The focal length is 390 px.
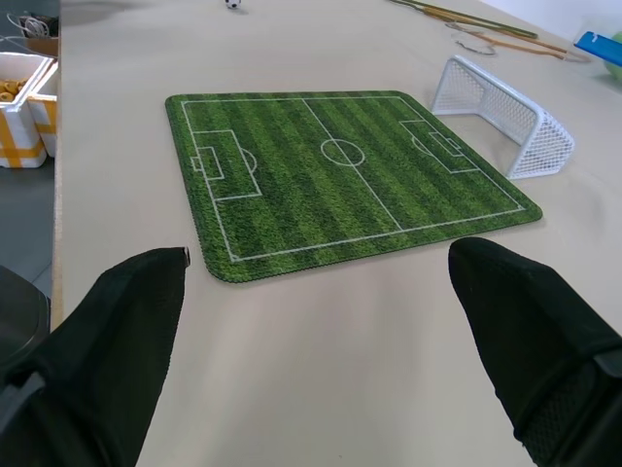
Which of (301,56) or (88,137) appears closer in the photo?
(88,137)

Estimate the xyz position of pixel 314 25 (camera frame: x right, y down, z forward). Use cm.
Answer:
(1.2, -28.2, 52.4)

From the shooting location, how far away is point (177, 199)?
0.743ft

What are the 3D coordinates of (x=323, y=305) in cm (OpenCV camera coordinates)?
(0.9, 3.6, 18.6)

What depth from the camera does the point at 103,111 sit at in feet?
0.935

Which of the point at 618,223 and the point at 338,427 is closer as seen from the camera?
the point at 338,427

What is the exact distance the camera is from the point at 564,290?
69 millimetres

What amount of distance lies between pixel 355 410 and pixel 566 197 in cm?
25.4

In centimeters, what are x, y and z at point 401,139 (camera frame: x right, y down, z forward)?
(8.0, -7.6, 31.9)

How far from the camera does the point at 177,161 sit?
253 millimetres

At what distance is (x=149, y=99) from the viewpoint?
0.307 meters

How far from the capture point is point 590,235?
0.263 m

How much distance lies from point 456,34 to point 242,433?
673mm

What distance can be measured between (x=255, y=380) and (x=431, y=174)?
203 millimetres

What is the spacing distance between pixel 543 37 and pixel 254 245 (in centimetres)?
77.4

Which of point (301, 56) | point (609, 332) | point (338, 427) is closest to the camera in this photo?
point (609, 332)

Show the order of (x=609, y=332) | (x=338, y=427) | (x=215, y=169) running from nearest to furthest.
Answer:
(x=609, y=332), (x=338, y=427), (x=215, y=169)

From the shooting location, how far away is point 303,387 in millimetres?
154

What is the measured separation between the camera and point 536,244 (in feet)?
0.806

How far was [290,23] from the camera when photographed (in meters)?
0.515

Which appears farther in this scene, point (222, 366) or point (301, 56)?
point (301, 56)

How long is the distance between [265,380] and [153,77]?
0.293m

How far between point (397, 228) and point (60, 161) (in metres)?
0.213
